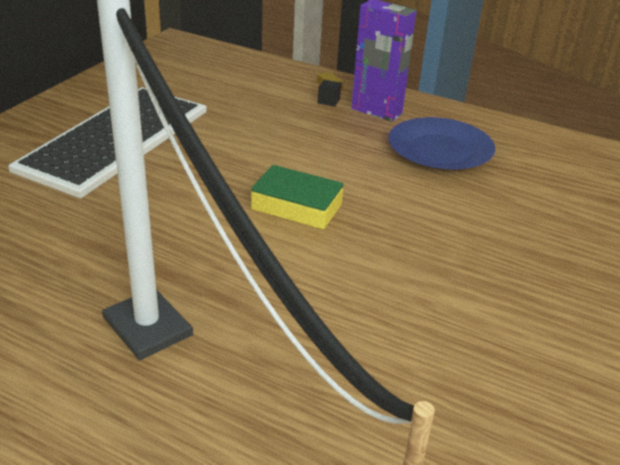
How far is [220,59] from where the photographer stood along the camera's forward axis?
1.40m

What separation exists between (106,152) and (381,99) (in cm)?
44.4

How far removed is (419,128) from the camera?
119.0cm

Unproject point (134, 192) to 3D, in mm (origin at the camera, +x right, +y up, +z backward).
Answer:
(-163, 37, -693)

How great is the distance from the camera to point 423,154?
3.727ft

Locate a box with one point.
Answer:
(382, 59)

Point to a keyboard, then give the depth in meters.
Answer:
(93, 149), 1.076 meters

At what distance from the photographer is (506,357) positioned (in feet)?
2.63

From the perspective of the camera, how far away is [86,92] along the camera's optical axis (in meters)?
1.26

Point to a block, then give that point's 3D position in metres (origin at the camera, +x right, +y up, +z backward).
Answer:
(328, 92), at (0.031, 0.232, -1.249)

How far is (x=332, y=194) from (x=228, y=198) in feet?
1.42

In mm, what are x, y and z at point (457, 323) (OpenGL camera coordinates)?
(163, -101, -841)

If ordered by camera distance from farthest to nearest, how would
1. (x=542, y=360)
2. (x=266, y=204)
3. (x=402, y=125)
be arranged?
(x=402, y=125)
(x=266, y=204)
(x=542, y=360)

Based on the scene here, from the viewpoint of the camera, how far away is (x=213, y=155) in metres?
1.11

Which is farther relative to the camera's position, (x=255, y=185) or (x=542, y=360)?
(x=255, y=185)

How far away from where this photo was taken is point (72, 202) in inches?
39.18

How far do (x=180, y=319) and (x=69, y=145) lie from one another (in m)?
0.42

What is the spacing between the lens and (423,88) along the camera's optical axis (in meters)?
2.35

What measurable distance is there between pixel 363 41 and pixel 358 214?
12.89 inches

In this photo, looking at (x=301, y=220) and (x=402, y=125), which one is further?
(x=402, y=125)

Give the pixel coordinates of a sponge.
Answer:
[297,196]
